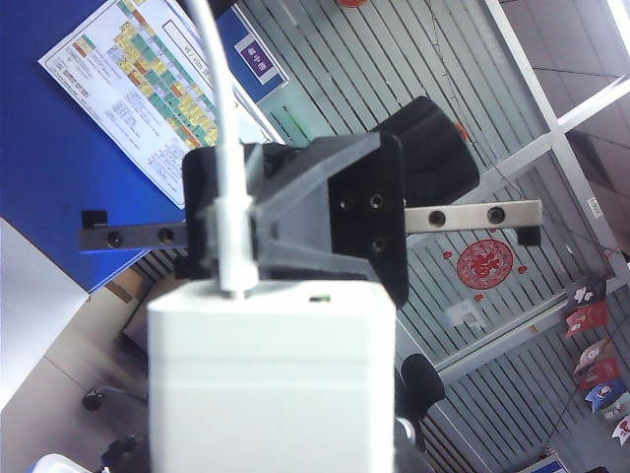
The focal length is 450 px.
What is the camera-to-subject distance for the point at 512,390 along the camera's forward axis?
3187mm

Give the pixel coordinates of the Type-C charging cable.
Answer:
[224, 148]

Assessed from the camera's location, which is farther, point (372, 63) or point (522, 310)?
point (522, 310)

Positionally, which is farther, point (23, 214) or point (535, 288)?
point (535, 288)

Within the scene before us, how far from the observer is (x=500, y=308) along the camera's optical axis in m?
2.935

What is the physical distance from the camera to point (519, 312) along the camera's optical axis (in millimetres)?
2955

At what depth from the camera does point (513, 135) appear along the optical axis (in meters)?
2.506

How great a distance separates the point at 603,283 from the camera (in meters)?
2.919

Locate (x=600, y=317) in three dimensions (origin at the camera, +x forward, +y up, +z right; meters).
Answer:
(3.011, -0.537, 1.859)

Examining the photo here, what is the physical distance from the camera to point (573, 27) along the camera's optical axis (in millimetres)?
2554

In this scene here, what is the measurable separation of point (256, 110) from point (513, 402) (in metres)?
3.185

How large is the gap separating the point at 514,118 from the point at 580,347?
1696mm

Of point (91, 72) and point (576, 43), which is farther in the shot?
point (576, 43)

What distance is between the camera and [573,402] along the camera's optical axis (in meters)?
3.235

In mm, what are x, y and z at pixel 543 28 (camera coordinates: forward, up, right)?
(2749, 1282, 1349)

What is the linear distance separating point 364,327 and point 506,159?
8.937 ft

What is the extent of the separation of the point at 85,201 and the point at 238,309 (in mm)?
817

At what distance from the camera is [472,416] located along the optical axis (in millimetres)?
3241
